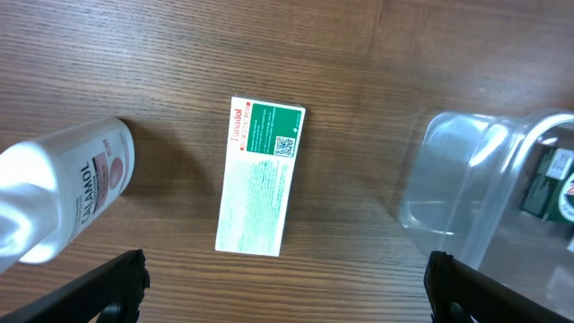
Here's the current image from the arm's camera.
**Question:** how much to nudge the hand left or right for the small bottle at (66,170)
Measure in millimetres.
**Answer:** Something like 105 mm left.

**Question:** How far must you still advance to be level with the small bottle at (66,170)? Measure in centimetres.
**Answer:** 5.1 cm forward.

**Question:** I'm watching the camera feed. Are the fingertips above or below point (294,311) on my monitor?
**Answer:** The fingertips appear above point (294,311) in the photo.

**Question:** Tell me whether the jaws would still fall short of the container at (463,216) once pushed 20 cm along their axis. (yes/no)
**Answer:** No.

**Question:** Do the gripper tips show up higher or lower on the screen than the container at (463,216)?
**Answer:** In the photo, the gripper tips appear lower than the container at (463,216).

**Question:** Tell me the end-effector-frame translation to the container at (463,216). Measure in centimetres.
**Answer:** The gripper should go 16.5 cm right, 9.4 cm down and 15.2 cm forward.

